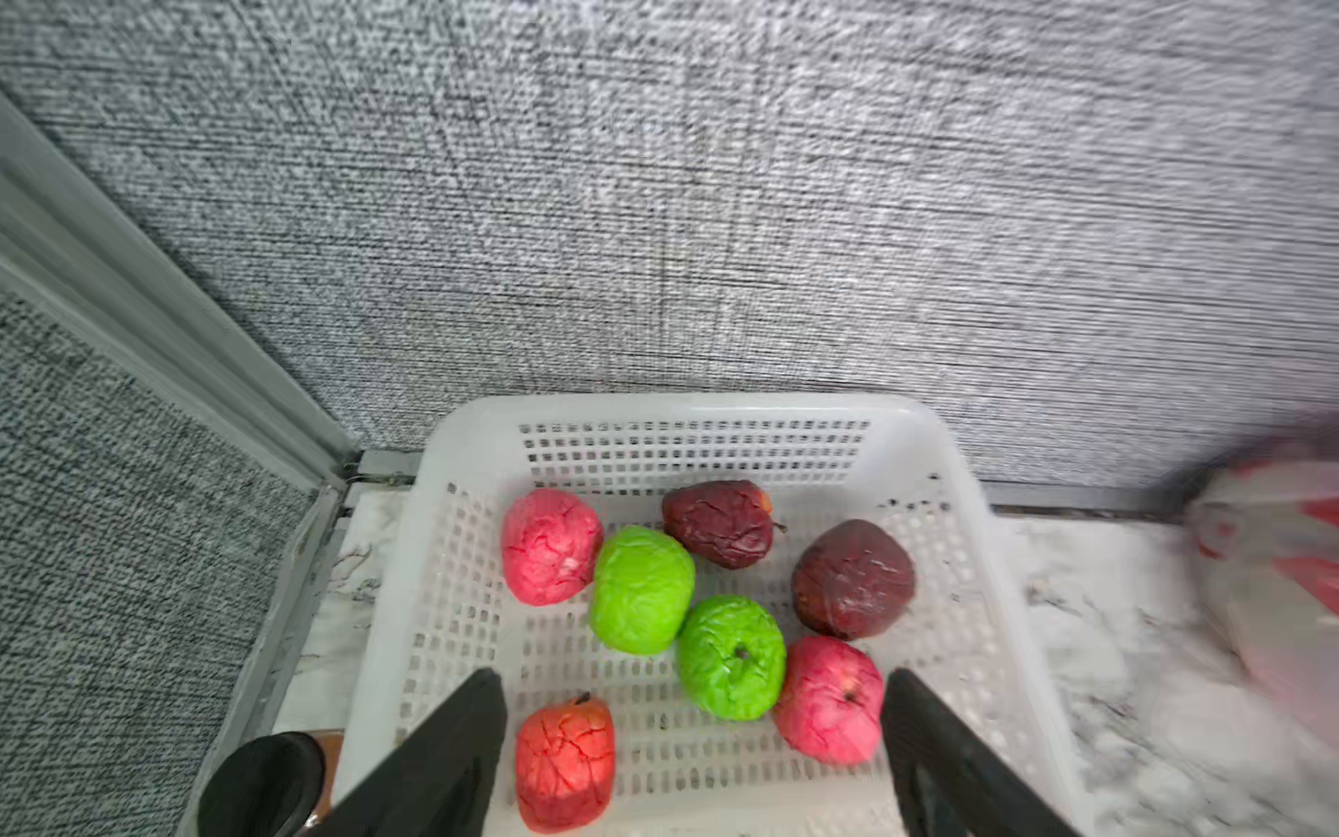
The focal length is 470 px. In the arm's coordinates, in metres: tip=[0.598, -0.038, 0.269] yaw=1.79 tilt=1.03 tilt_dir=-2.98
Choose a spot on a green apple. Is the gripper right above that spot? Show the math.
Green apple: pixel (732, 646)
Where the gripper would land: (651, 726)
Offset right in the image ≈ 0.045 m
Offset up in the image ≈ 0.037 m
Image right, in the arm's axes = (cos(yaw), sin(yaw)) = (cos(1.79), sin(1.79)) = (-0.217, 0.976)
Image up, in the arm's axes = (-sin(yaw), cos(yaw)) = (-0.976, -0.217)
Move = offset right × image right + offset up × image up = 0.045 × (-0.217, 0.976) + 0.037 × (-0.976, -0.217) = (-0.046, 0.036) m
Goal = tip + move = (0.598, -0.038) + (-0.046, 0.036) = (0.552, -0.002) m
Distance to move = √((-0.046)² + 0.036²) = 0.058 m
Lined up (within 0.02 m)? 0.058 ≥ 0.02, so no
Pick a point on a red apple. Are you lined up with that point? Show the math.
Red apple: pixel (830, 704)
Where the gripper would land: (651, 726)
Offset right in the image ≈ 0.098 m
Offset up in the image ≈ 0.009 m
Image right, in the arm's axes = (cos(yaw), sin(yaw)) = (cos(1.79), sin(1.79)) = (-0.217, 0.976)
Image up, in the arm's axes = (-sin(yaw), cos(yaw)) = (-0.976, -0.217)
Move = offset right × image right + offset up × image up = 0.098 × (-0.217, 0.976) + 0.009 × (-0.976, -0.217) = (-0.030, 0.094) m
Goal = tip + move = (0.598, -0.038) + (-0.030, 0.094) = (0.568, 0.056) m
Distance to move = √((-0.030)² + 0.094²) = 0.099 m
Lined up (within 0.02 m)? 0.099 ≥ 0.02, so no
